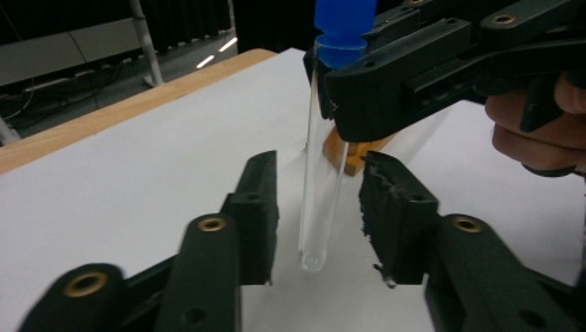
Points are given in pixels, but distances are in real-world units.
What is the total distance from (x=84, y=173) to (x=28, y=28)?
1685 mm

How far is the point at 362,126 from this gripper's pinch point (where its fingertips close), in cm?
2.9

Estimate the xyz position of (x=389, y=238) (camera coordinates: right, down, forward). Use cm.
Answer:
(2.5, 1.9, 8.0)

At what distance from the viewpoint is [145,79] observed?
1.814 m

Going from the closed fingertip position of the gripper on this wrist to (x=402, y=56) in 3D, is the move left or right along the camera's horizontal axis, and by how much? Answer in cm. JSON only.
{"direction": "right", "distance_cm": 2.2}

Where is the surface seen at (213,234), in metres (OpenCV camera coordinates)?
(-0.018, 0.015, 0.068)

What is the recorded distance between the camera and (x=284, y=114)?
42.4 cm

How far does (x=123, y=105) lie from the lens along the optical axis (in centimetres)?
47.5

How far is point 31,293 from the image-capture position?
225 millimetres

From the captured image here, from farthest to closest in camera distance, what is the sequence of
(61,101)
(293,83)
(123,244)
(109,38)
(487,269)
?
1. (61,101)
2. (109,38)
3. (293,83)
4. (123,244)
5. (487,269)

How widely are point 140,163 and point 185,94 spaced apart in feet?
0.664

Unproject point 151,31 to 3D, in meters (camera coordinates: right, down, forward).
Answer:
(-0.980, -0.937, 2.063)

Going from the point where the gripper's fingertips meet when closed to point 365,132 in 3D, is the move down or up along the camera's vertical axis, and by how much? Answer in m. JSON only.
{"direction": "up", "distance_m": 0.019}

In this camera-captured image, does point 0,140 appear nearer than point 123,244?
No

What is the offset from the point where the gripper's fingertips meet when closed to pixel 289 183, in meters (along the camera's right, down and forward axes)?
(-0.013, 0.010, 0.206)

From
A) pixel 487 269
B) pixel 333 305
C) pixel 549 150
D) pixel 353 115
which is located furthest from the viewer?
pixel 333 305

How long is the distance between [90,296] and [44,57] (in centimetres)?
177.4

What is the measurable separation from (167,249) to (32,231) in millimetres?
128

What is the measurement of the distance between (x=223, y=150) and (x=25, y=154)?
0.843 ft

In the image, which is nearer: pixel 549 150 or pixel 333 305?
pixel 549 150

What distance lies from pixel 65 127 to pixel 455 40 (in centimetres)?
50.3

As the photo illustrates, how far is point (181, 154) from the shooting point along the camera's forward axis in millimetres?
353

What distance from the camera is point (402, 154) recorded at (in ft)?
1.179

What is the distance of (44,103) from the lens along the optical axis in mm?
1624

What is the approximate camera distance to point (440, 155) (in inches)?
14.15

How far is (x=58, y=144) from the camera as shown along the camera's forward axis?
0.396m

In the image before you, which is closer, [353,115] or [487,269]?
[487,269]
